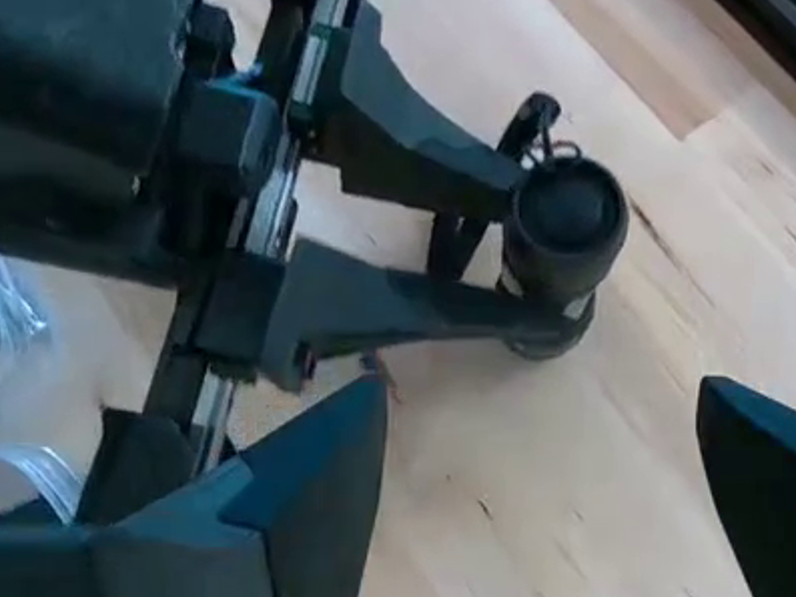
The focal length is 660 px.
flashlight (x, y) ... (x=568, y=225)
